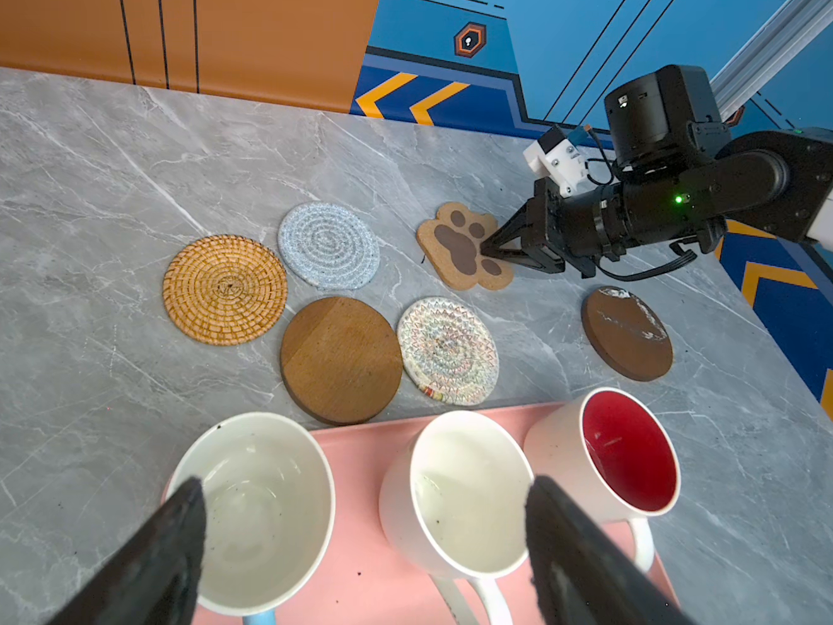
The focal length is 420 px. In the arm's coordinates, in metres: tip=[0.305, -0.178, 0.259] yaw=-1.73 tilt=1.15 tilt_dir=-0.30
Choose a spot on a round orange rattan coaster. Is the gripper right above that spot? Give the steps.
Round orange rattan coaster: pixel (226, 277)
Where the gripper would land: (257, 576)
Offset right in the picture ~ -0.058 m
Offset up in the picture ~ 0.210 m
Picture right, in the arm's axes = (cos(yaw), sin(yaw)) = (cos(-1.73), sin(-1.73)) = (-0.159, -0.987)
Picture up, in the arm's axes = (-sin(yaw), cos(yaw)) = (0.987, -0.159)
Move = offset right * picture right + offset up * picture up = -0.058 * (-0.159, -0.987) + 0.210 * (0.987, -0.159) = (0.216, 0.024) m
Goal = tip + move = (0.305, -0.178) + (0.216, 0.024) = (0.521, -0.154) m
Length of the move = sqrt(0.216**2 + 0.024**2) = 0.217 m
Lined up (within 0.02 m)? 0.217 >= 0.02, so no
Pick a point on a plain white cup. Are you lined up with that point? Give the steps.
Plain white cup: pixel (456, 482)
Where the gripper would land: (257, 576)
Offset right in the picture ~ 0.133 m
Offset up in the picture ~ 0.053 m
Picture right, in the arm's axes = (cos(yaw), sin(yaw)) = (cos(-1.73), sin(-1.73)) = (-0.159, -0.987)
Picture up, in the arm's axes = (-sin(yaw), cos(yaw)) = (0.987, -0.159)
Move = offset right * picture right + offset up * picture up = 0.133 * (-0.159, -0.987) + 0.053 * (0.987, -0.159) = (0.031, -0.140) m
Goal = tip + move = (0.305, -0.178) + (0.031, -0.140) = (0.336, -0.318) m
Length of the move = sqrt(0.031**2 + (-0.140)**2) = 0.143 m
Lined up (within 0.02 m)? 0.143 >= 0.02, so no
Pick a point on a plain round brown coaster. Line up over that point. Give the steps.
Plain round brown coaster: pixel (343, 366)
Where the gripper would land: (257, 576)
Offset right in the picture ~ 0.053 m
Offset up in the picture ~ 0.139 m
Picture right, in the arm's axes = (cos(yaw), sin(yaw)) = (cos(-1.73), sin(-1.73)) = (-0.159, -0.987)
Picture up, in the arm's axes = (-sin(yaw), cos(yaw)) = (0.987, -0.159)
Move = offset right * picture right + offset up * picture up = 0.053 * (-0.159, -0.987) + 0.139 * (0.987, -0.159) = (0.129, -0.074) m
Goal = tip + move = (0.305, -0.178) + (0.129, -0.074) = (0.434, -0.252) m
Length of the move = sqrt(0.129**2 + (-0.074)**2) = 0.149 m
Lined up already (within 0.02 m)? 0.149 >= 0.02, so no
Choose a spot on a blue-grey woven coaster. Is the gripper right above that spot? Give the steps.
Blue-grey woven coaster: pixel (326, 240)
Where the gripper would land: (257, 576)
Offset right in the picture ~ 0.032 m
Offset up in the picture ~ 0.269 m
Picture right, in the arm's axes = (cos(yaw), sin(yaw)) = (cos(-1.73), sin(-1.73)) = (-0.159, -0.987)
Picture up, in the arm's axes = (-sin(yaw), cos(yaw)) = (0.987, -0.159)
Move = offset right * picture right + offset up * picture up = 0.032 * (-0.159, -0.987) + 0.269 * (0.987, -0.159) = (0.260, -0.074) m
Goal = tip + move = (0.305, -0.178) + (0.260, -0.074) = (0.565, -0.252) m
Length of the move = sqrt(0.260**2 + (-0.074)**2) = 0.270 m
Lined up (within 0.02 m)? 0.270 >= 0.02, so no
